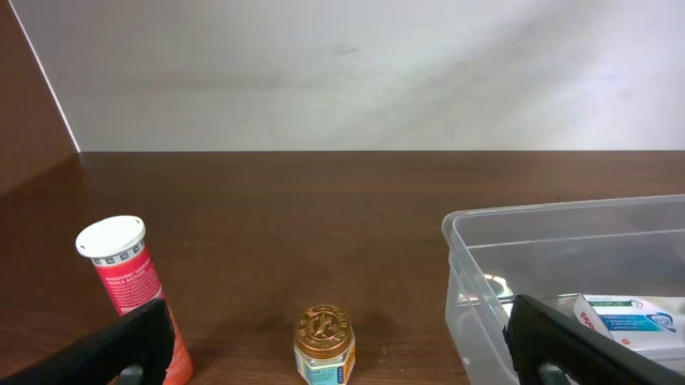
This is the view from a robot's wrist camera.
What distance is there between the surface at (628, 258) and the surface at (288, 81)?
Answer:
Roughly 0.520 m.
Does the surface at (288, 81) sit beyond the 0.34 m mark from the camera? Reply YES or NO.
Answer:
YES.
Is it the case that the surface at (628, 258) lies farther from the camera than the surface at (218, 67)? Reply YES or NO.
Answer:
NO.
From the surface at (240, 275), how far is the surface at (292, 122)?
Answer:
Roughly 0.345 m.
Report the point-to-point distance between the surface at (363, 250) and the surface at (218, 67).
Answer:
Roughly 0.420 m.
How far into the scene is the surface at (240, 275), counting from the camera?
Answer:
Roughly 0.364 m.
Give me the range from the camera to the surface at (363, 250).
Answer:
Roughly 0.394 m.
